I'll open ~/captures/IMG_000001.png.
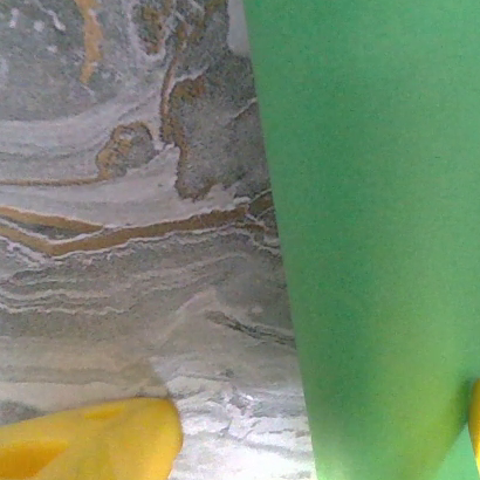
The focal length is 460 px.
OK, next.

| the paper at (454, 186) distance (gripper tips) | 2.0 inches |
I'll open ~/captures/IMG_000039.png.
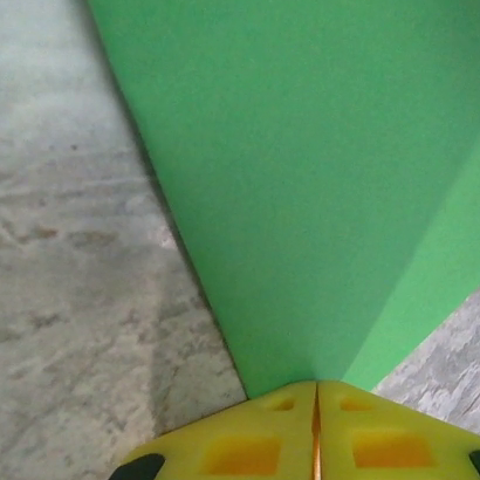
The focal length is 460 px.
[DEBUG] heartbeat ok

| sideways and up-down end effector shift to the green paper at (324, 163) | right 0.1 inches, up 1.9 inches |
